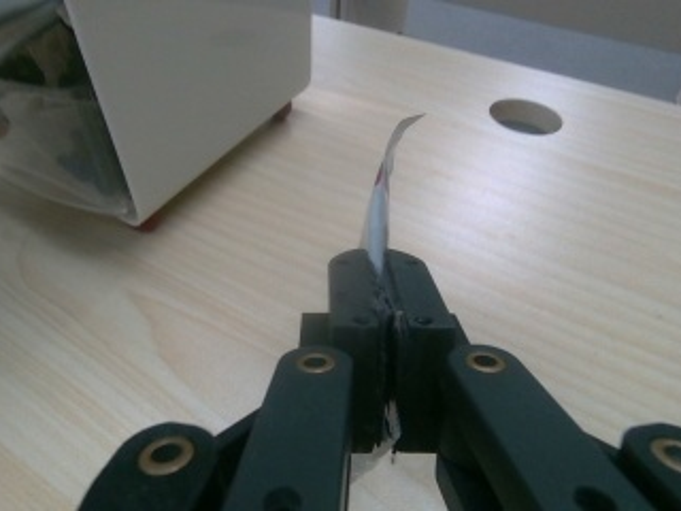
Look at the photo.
Which is nearest the camera out of the dispenser box at (188, 73) and the spot at (286, 377)? Reply in plain English. Answer: The nearer one is the spot at (286, 377).
Which of the two, the spot at (467, 37) or the spot at (111, 99), is further from the camera? Reply in plain English. Answer: Farther: the spot at (467, 37)
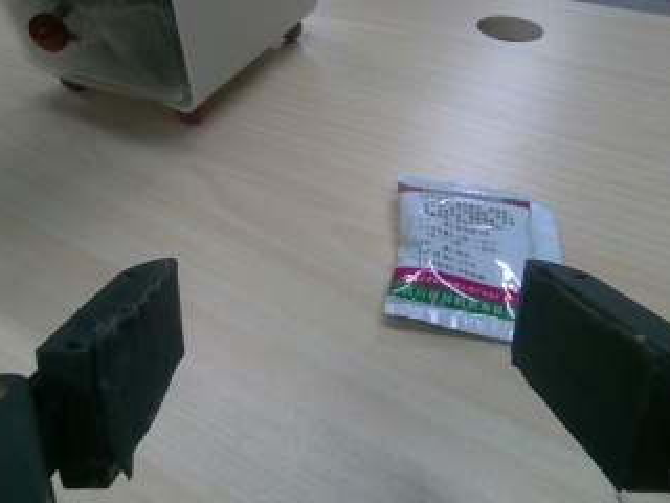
Which is nearest the camera out of the spot at (631, 290) and the spot at (459, 84)? Reply in plain English. Answer: The nearer one is the spot at (631, 290).
Which of the two, the wooden counter at (70, 229) or the spot at (264, 95), is further from the camera? Reply in plain English. Answer: Farther: the spot at (264, 95)
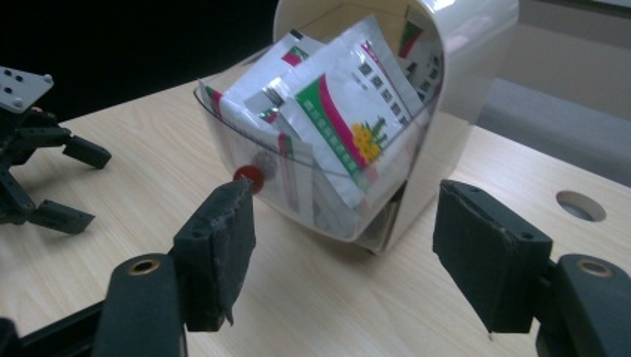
Which is nearest the camera out of the spot at (197, 170) and the spot at (128, 210)? Reply in plain English. Answer: The nearer one is the spot at (128, 210).
Which of the two, the spot at (542, 277) or the spot at (268, 310), is further from the camera? Reply in plain English. Answer: Farther: the spot at (268, 310)
